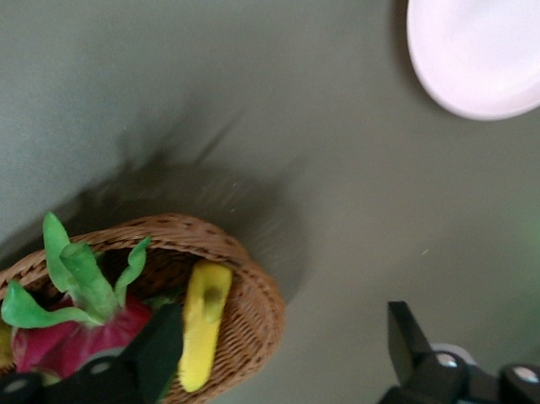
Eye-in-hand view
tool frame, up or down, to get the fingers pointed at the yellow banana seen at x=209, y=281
down
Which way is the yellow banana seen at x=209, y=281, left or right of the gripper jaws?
left
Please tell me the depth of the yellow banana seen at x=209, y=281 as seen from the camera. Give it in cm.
30.5
